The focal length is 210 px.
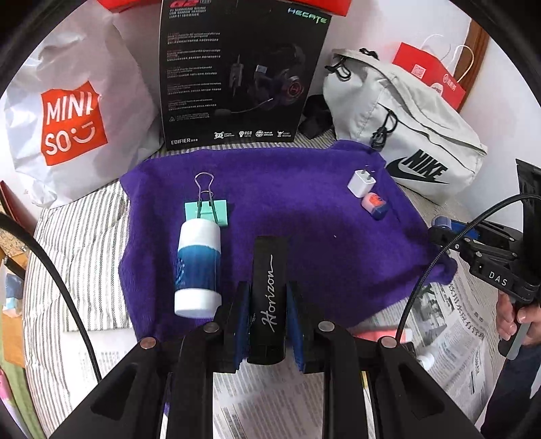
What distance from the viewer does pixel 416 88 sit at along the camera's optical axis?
199 mm

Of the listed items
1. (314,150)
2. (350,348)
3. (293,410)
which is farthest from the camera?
(314,150)

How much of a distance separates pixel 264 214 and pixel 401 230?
19.4 cm

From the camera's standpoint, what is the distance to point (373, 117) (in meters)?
0.241

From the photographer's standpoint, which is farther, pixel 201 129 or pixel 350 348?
pixel 201 129

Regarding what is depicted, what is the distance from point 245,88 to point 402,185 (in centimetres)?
31.5

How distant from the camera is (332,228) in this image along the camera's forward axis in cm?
22.8

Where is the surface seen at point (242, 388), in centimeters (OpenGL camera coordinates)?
(-1.9, -12.0, -12.9)

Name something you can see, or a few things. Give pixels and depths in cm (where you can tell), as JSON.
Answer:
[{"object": "mint-green binder clip", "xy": [206, 209], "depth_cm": 19.3}, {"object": "white tube", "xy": [198, 267], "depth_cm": 14.2}, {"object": "purple towel", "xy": [287, 203], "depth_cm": 23.7}, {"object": "white bag", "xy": [71, 122]}, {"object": "black headset box", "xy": [237, 74], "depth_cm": 20.2}, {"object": "black case", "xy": [269, 294], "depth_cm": 11.6}]

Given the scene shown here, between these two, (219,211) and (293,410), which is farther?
(219,211)

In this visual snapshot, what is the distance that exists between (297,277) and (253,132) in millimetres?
226

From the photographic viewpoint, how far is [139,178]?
0.182 meters

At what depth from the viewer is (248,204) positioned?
0.225m

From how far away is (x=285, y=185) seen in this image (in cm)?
25.3

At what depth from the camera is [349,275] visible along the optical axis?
197mm

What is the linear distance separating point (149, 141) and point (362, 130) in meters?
0.315

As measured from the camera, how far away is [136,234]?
0.492ft

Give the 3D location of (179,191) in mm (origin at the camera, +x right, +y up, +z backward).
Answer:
(-98, 49, -212)
